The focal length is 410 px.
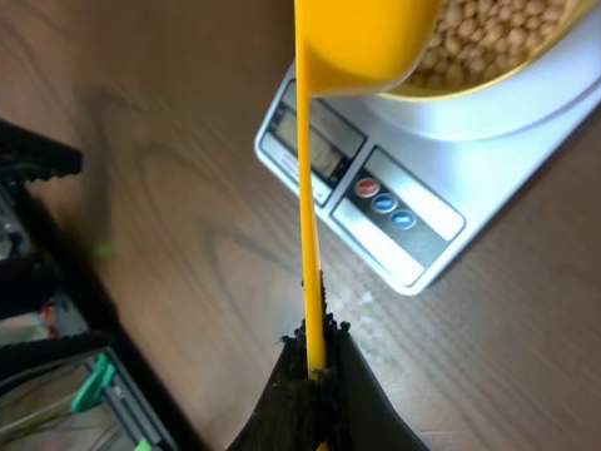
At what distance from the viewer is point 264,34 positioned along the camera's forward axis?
292 mm

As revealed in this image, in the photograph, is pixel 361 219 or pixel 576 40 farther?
pixel 361 219

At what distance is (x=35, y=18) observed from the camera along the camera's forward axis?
1.501 ft

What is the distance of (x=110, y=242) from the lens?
41.7cm

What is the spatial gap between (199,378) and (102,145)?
24.8 cm

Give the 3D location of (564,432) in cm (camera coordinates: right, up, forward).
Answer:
(14.0, -11.0, 21.2)

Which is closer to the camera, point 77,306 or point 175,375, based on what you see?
point 175,375

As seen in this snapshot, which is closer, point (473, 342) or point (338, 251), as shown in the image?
point (473, 342)

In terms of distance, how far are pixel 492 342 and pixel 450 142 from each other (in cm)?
11.6

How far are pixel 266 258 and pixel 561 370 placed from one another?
0.199 meters

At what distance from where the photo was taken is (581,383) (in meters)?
0.206

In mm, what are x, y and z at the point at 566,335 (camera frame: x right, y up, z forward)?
(139, -57, 208)

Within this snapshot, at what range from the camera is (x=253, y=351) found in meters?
0.325

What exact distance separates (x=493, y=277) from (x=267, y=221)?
159 millimetres

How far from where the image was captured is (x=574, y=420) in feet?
0.686

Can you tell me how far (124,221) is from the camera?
15.77 inches

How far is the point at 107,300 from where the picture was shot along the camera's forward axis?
1.408ft
